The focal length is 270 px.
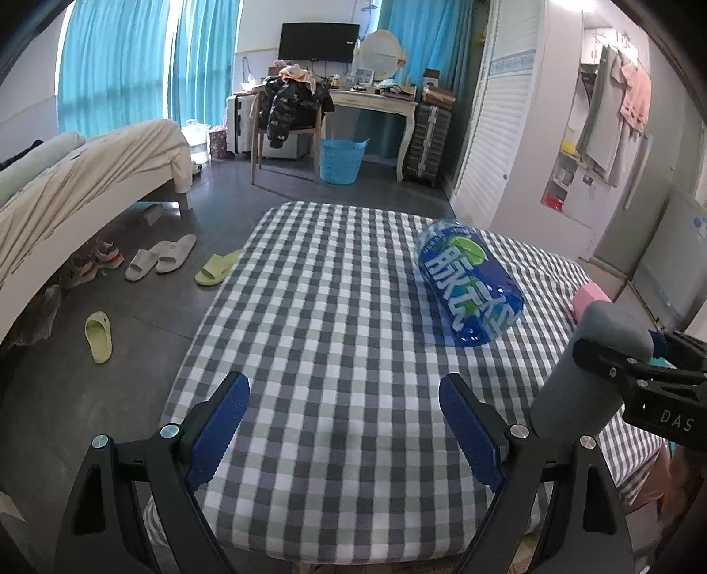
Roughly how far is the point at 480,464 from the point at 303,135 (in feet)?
8.407

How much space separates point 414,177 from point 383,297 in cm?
217.1

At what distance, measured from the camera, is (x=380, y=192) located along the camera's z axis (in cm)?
181.1

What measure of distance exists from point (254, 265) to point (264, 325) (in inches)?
3.06

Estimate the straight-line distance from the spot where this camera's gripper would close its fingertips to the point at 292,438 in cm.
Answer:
5.6

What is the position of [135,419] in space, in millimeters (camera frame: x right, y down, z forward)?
(-578, 327, 540)

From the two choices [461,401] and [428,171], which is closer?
[461,401]

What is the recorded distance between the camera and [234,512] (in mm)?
105

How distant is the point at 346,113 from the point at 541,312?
8.184 feet

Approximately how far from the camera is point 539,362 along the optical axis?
0.207m

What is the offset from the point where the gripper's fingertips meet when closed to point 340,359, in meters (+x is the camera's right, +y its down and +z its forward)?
(-0.001, 0.006, 0.061)

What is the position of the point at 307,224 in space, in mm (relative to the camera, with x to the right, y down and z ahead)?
(-43, -95, 320)

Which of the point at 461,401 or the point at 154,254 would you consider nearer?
the point at 461,401

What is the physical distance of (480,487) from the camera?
12.7 cm

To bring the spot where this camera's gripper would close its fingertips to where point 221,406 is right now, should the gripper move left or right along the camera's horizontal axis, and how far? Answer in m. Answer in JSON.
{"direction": "left", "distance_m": 0.042}

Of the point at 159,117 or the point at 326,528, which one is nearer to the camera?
the point at 326,528

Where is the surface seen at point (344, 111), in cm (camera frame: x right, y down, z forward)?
(1.2, -173.2, 202.8)

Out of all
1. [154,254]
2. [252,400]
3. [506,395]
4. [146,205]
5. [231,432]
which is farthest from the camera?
[146,205]

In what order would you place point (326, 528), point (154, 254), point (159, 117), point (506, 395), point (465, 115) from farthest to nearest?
point (159, 117) > point (465, 115) > point (154, 254) > point (506, 395) > point (326, 528)

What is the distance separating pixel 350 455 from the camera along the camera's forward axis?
5.57 inches

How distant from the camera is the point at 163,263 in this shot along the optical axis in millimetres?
964

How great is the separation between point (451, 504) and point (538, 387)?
135 mm

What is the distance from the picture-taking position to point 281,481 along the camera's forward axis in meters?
0.125

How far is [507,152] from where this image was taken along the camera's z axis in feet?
3.042

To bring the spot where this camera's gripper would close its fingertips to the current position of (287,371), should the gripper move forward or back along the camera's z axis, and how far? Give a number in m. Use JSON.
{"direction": "forward", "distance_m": 0.048}

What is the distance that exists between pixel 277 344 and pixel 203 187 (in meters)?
1.925

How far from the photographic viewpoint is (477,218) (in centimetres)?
126.0
